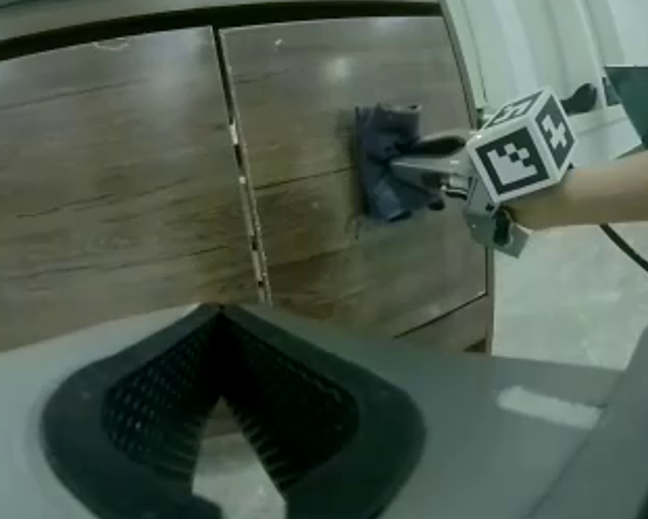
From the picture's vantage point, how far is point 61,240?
26.8 cm

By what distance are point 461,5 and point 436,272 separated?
5.017 feet

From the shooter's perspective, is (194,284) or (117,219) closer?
(117,219)

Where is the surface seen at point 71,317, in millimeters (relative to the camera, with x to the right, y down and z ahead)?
(-276, 89, 296)

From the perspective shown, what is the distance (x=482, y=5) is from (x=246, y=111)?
5.240 ft

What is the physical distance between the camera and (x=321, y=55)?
343 mm

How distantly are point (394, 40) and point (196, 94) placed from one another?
0.291 meters

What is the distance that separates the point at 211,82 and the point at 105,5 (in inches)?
6.51

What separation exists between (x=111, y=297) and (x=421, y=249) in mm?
405

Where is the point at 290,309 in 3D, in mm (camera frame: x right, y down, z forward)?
(-39, 62, 403)

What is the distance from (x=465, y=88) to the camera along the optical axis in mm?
445

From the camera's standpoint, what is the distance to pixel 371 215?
414 millimetres

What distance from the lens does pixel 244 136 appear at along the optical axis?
1.072 ft

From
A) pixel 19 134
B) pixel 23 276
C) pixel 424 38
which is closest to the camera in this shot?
pixel 19 134

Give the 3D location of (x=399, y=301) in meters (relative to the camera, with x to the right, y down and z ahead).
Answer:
(0.103, 0.059, 0.469)

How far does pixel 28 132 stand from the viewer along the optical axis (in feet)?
0.711

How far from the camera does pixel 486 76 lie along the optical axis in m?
1.374

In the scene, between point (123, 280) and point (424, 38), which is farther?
point (424, 38)

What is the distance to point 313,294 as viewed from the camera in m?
0.410

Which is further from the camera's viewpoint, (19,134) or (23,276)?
(23,276)

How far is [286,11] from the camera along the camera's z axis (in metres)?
0.314

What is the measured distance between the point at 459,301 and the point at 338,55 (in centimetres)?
40.5

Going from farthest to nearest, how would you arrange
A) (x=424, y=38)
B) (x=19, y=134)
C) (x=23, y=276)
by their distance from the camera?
(x=424, y=38) → (x=23, y=276) → (x=19, y=134)
